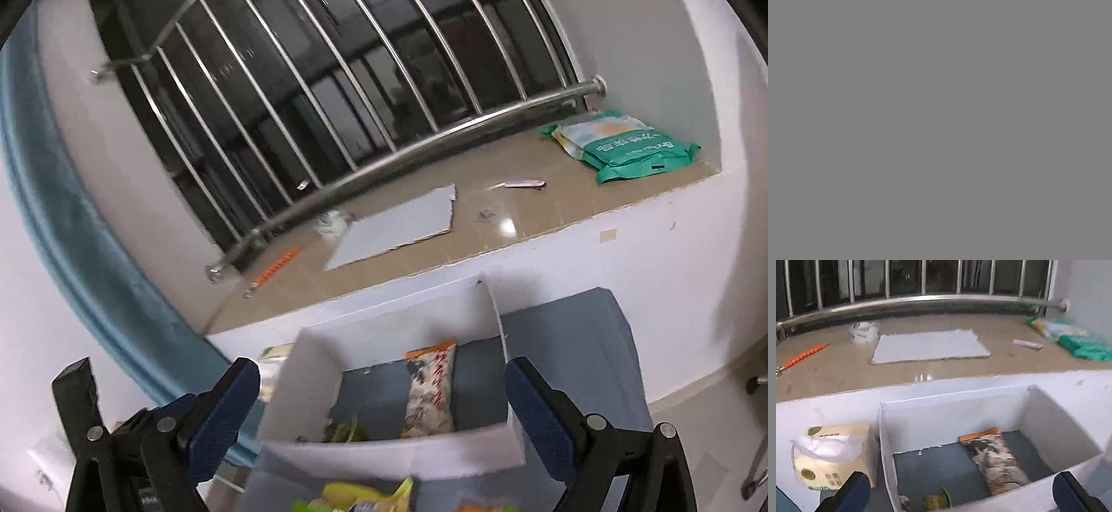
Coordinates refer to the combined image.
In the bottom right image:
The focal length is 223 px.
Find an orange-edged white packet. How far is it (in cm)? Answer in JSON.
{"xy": [996, 461], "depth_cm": 35.5}
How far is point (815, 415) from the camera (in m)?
0.36
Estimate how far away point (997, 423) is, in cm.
44.1
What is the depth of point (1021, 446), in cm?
43.9
